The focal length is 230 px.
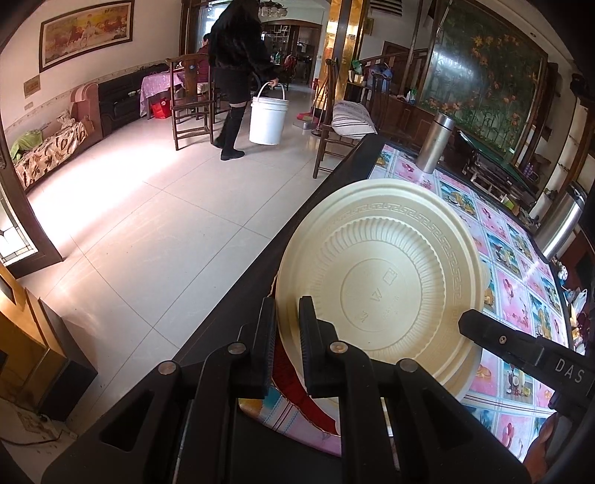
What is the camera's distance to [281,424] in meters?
0.154

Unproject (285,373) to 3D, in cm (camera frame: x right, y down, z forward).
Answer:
(0.0, 9.5, 14.9)

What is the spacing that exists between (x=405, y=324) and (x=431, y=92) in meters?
3.565

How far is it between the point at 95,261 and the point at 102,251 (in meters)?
0.086

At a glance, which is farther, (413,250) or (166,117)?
(166,117)

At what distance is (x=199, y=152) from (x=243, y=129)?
809 mm

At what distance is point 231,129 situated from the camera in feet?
5.921

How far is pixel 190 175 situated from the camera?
5.732ft

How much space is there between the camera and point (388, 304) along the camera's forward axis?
14.8 cm

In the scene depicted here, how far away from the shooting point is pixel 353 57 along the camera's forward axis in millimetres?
2301

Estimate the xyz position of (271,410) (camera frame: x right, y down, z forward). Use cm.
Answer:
(-1.2, 14.5, 16.1)

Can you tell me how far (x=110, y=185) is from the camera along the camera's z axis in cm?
158.0

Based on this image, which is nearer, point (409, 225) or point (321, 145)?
point (409, 225)

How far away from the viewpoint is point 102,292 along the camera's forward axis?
3.137 ft

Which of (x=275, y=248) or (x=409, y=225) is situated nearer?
(x=409, y=225)

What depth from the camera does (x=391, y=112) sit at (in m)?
2.478

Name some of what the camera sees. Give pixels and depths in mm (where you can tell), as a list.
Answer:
- white bucket [268,119]
- steel flask [435,143]: 502 mm

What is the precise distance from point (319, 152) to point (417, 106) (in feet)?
6.394
